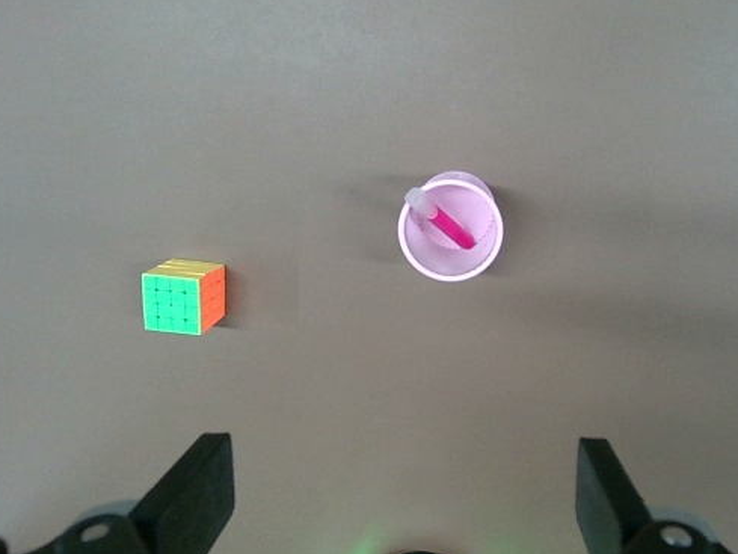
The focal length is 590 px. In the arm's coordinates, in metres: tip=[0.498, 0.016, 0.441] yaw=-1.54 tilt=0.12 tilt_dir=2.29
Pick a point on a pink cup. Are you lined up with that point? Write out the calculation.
Pink cup: pixel (486, 249)
Going straight down, the gripper lands at: (472, 242)
Offset right in the image ≈ 0.015 m
Offset up in the image ≈ 0.002 m
Image right, in the arm's axes = (cos(yaw), sin(yaw)) = (cos(-1.54), sin(-1.54)) = (0.031, -1.000)
Image up, in the arm's axes = (-sin(yaw), cos(yaw)) = (1.000, 0.031)
Move = offset right × image right + offset up × image up = 0.015 × (0.031, -1.000) + 0.002 × (1.000, 0.031) = (0.002, -0.015) m
New position = tip + move = (0.498, 0.016) + (0.002, -0.015) = (0.500, 0.001) m
Distance to move = √(0.002² + (-0.015)²) = 0.015 m
Lined up (within 0.02 m)? 0.015 < 0.02, so yes
